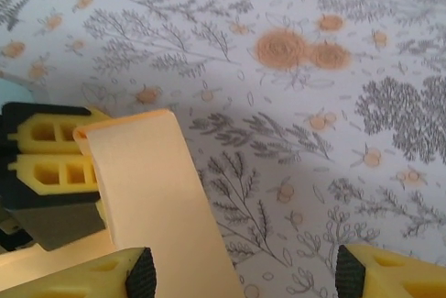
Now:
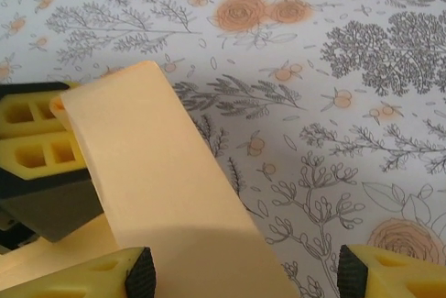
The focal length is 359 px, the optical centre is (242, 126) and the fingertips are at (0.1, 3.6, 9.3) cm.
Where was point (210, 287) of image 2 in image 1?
out of view
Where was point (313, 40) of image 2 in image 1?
[349, 91]
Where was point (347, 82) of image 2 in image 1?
[378, 141]
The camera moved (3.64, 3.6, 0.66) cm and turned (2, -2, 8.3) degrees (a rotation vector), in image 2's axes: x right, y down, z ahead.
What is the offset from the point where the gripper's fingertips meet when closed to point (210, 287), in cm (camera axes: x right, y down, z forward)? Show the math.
Same point in image 1: out of view, so can't triangulate
Estimated depth ≈ 10.0 cm
Right of the camera = (x - centre x) × depth / focal length = (210 - 242) × 10.0 / 359 = -0.9 cm
Down from the camera = (y - centre y) × depth / focal length = (287 - 126) × 10.0 / 359 = 4.5 cm
Offset = (right, down, depth) - fingertips = (-0.9, 4.5, 10.0) - (0.1, 3.6, 9.3) = (-1.0, 0.9, 0.7) cm
Would the fingertips close on that exact spot? maybe
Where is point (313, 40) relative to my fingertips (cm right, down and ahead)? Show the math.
Same point in image 1: (349, 91)
Lens distortion: small
Without the rotation = (349, 91) rotated by (-2, 2, -8.3) degrees = (357, 87)
Parallax in y = 87 - 40 = 47 px
Pixels from centre = 87 - 126 = -39 px
Depth = (focal length × move down - pixels from centre × move ahead) / parallax = (359 × 3.6 - (-39) × 0.66) / 47 = (1292.4 - (-25.74)) / 47 = 1318.14 / 47 = 28.0 cm
Right of the camera = (x - centre x) × depth / focal length = (313 - 242) × 28.0 / 359 = 5.5 cm
Down from the camera = (y - centre y) × depth / focal length = (40 - 126) × 28.0 / 359 = -6.7 cm
Offset = (right, down, depth) - fingertips = (5.5, -6.7, 28.0) - (0.1, 3.6, 9.3) = (5.4, -10.3, 18.7) cm
Would the fingertips close on that exact spot? no
